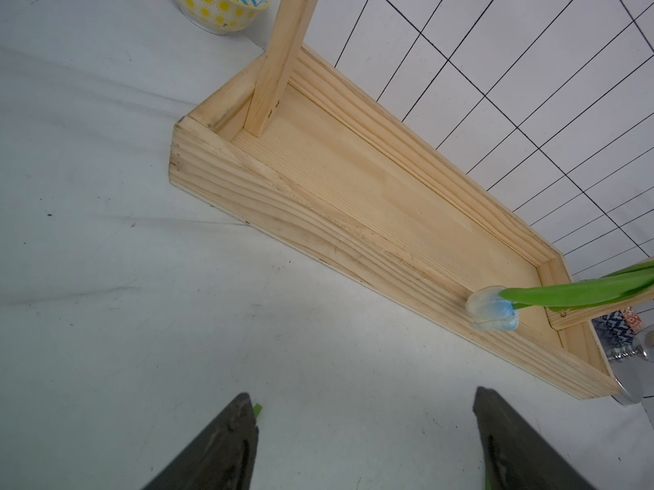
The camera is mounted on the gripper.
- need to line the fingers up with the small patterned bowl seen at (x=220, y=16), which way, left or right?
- left
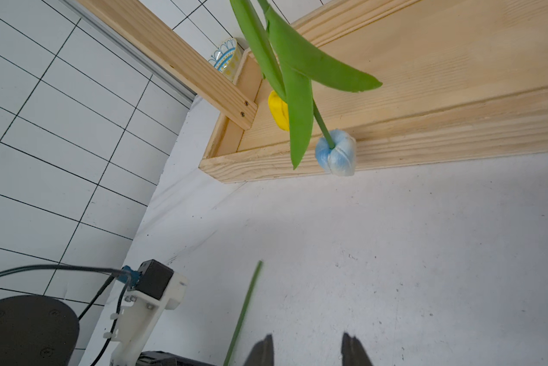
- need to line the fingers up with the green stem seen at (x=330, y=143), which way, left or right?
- right
